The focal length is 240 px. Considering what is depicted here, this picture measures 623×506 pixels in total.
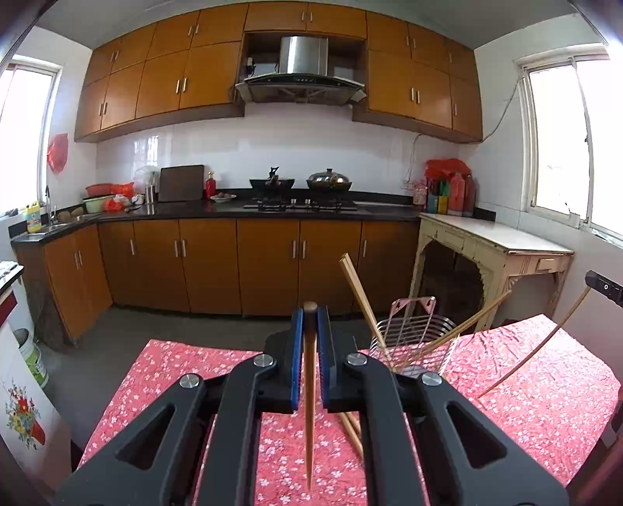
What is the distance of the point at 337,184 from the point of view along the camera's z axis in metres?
1.537

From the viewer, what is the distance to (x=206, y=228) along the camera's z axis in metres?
1.334

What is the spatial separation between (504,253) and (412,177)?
4.629 ft

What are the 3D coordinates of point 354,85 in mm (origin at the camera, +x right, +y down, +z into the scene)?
(283, -1088, 1272)

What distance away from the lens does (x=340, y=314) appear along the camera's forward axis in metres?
1.626

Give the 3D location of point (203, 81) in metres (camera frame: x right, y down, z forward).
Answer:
(-0.729, -1.165, 1.208)

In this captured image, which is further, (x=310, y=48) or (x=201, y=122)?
(x=201, y=122)

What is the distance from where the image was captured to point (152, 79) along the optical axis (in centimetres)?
112.5

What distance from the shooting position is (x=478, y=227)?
1.081 meters

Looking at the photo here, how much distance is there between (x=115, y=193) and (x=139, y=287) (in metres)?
0.884

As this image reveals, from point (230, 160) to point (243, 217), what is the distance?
2.348 ft

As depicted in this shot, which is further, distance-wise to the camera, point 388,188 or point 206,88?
point 388,188

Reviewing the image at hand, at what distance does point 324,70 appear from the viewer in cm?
133.3

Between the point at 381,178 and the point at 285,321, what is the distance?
4.532ft

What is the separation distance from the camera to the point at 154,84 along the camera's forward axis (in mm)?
1144

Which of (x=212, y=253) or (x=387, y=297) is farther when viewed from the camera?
(x=387, y=297)

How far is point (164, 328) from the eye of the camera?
4.352ft
